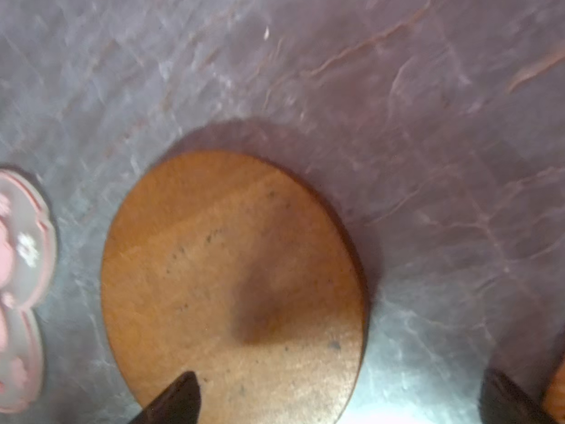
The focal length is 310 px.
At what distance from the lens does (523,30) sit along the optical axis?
76mm

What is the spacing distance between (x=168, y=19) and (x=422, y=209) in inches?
4.62

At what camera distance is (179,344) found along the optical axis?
123 millimetres

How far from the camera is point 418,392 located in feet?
0.314

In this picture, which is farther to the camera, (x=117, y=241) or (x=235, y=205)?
(x=117, y=241)

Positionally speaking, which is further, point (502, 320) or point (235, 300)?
point (235, 300)

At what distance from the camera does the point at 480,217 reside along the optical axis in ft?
0.276

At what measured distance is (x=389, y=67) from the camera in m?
0.094

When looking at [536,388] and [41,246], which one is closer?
[536,388]

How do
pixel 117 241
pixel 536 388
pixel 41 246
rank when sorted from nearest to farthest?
1. pixel 536 388
2. pixel 117 241
3. pixel 41 246

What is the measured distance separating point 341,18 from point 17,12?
0.158 metres

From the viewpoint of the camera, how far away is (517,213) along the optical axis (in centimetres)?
7.9

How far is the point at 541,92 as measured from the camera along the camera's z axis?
7.5 centimetres

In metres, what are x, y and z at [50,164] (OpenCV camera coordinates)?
(-0.106, -0.020, 0.165)

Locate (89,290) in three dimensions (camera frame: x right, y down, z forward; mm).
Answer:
(-88, 34, 160)

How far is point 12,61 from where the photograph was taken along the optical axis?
17.2 cm

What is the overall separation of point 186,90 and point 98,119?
48mm

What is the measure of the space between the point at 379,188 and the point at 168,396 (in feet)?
0.270

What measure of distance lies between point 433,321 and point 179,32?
13.6 cm

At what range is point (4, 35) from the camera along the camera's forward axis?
0.173m

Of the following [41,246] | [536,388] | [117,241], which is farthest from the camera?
[41,246]

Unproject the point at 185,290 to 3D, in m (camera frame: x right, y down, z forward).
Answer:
(-0.034, 0.027, 0.121)

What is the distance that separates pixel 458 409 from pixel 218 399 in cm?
8.4
